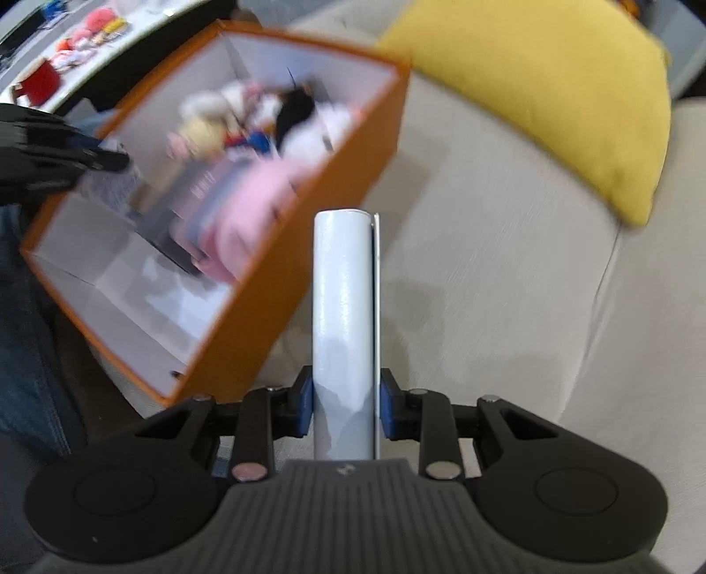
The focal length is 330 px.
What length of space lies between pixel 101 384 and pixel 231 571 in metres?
0.354

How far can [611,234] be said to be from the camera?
0.359m

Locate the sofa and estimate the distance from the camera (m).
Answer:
(507, 287), 0.317 m

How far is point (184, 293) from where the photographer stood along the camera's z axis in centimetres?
28.7

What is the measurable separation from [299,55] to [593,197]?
436mm

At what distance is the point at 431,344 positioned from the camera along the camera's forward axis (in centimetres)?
29.2

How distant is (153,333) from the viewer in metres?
0.274

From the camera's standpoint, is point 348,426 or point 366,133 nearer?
point 348,426

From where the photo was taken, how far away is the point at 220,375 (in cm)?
21.4

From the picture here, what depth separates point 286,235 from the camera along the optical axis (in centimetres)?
20.9

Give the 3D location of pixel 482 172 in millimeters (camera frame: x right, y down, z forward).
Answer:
(153, -155, 359)

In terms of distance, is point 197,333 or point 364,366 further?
point 197,333

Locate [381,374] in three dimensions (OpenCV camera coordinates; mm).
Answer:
(10, 29, 124)

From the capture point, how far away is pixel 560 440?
59 millimetres

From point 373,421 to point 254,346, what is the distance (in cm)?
15.1

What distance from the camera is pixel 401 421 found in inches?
3.66

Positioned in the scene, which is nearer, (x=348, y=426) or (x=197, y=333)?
(x=348, y=426)

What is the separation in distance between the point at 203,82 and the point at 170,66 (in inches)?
1.90

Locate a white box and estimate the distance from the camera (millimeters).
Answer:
[342,309], 125 millimeters
